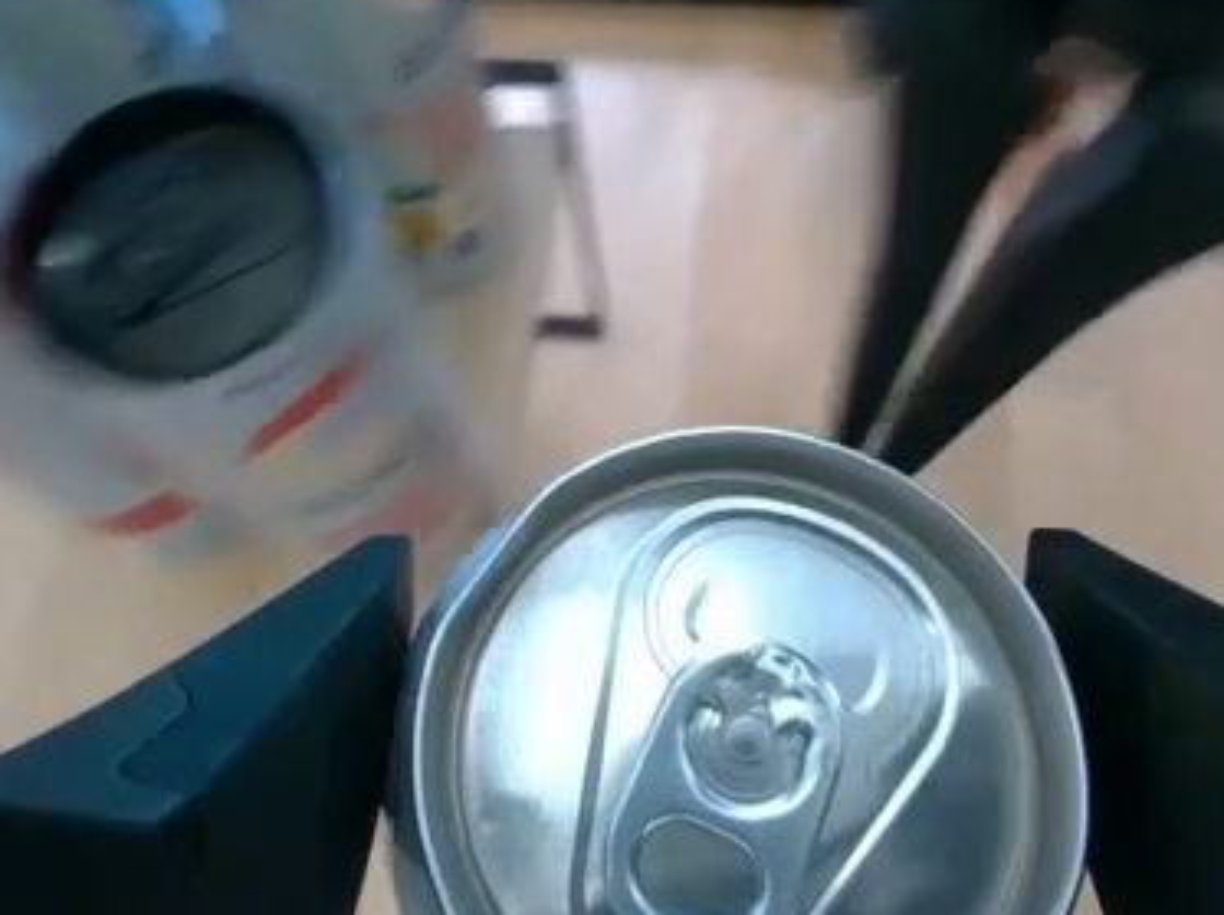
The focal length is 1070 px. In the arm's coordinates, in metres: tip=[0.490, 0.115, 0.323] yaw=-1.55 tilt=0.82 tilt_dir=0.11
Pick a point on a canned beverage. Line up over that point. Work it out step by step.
Canned beverage: at (746, 696)
Where the gripper would land: (685, 580)
Gap right in the image ≈ 0.005 m
Gap up in the image ≈ -0.015 m
Image right, in the arm's axes = (cos(yaw), sin(yaw)) = (cos(-1.55), sin(-1.55)) = (0.021, -1.000)
Image up, in the arm's axes = (-sin(yaw), cos(yaw)) = (1.000, 0.021)
Move = gap right · image right + gap up · image up = 0.005 · (0.021, -1.000) + (-0.015) · (1.000, 0.021) = (-0.015, -0.005) m
New position = tip + move = (0.490, 0.115) + (-0.015, -0.005) = (0.475, 0.110) m
Length of the move = √((-0.015)² + (-0.005)²) = 0.016 m
Lined up before moving (within 0.02 m)? 0.016 < 0.02, so yes
